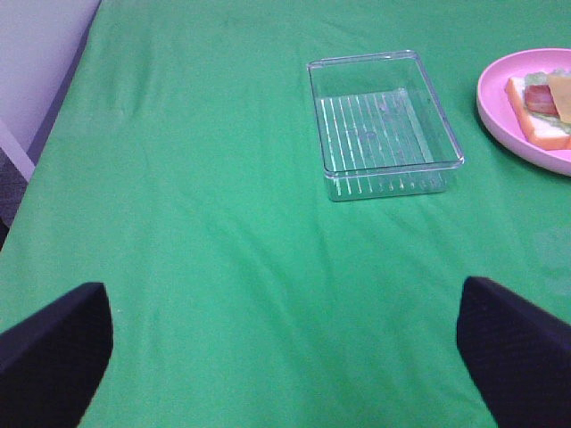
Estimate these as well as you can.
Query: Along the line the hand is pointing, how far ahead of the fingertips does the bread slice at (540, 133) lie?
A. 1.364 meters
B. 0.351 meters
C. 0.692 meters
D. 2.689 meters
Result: B.
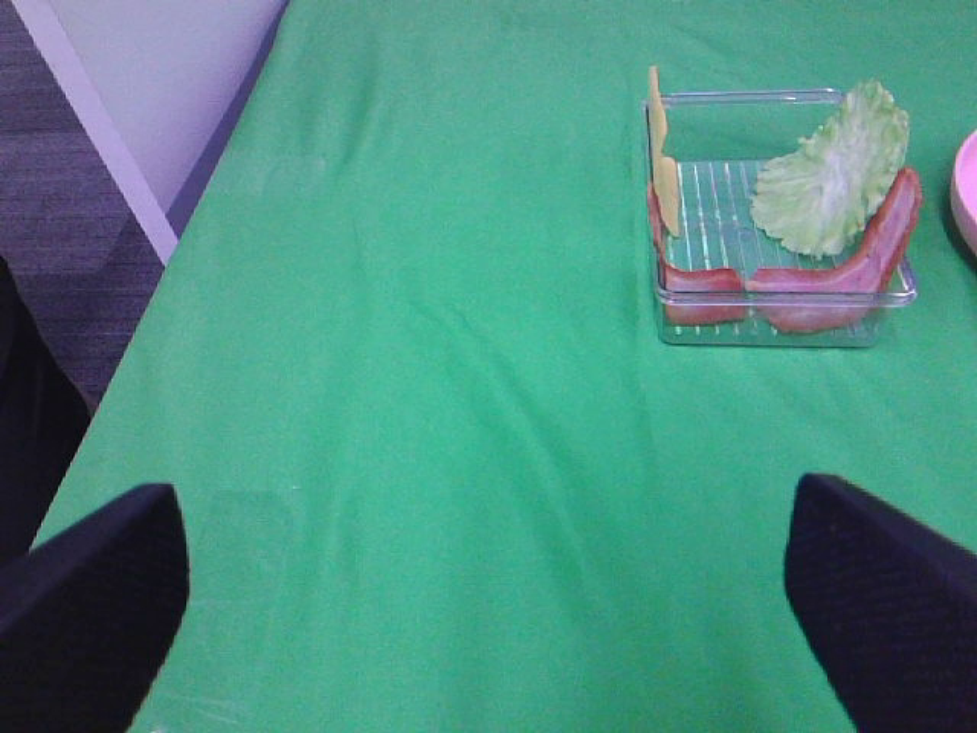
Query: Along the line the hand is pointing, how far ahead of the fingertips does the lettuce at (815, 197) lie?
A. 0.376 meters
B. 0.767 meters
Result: A.
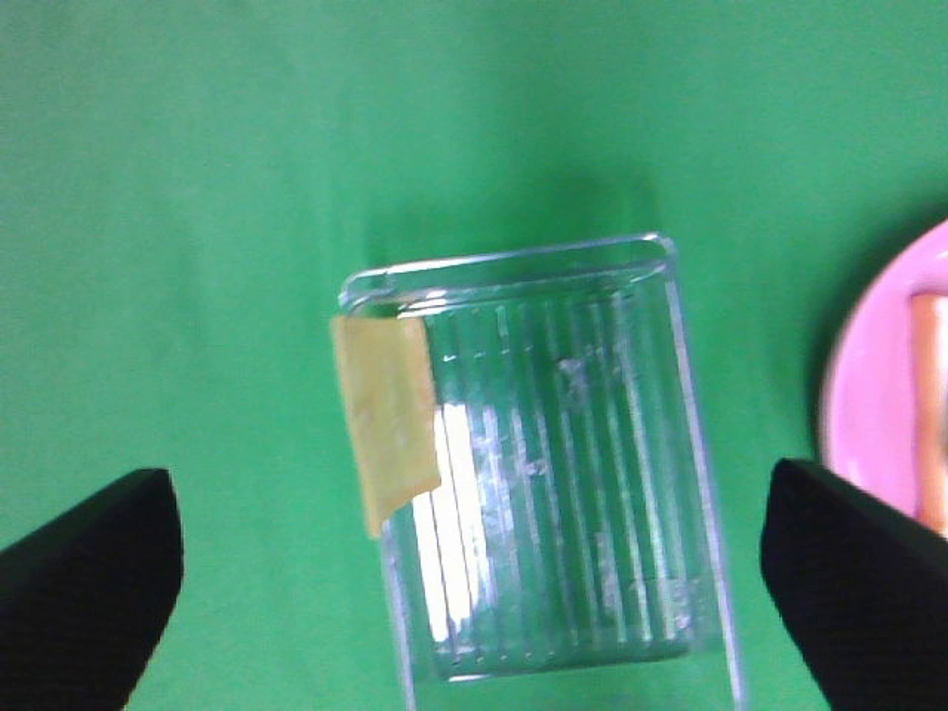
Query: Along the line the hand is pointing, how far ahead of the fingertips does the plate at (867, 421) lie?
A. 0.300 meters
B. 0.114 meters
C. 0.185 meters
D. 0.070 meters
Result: C.
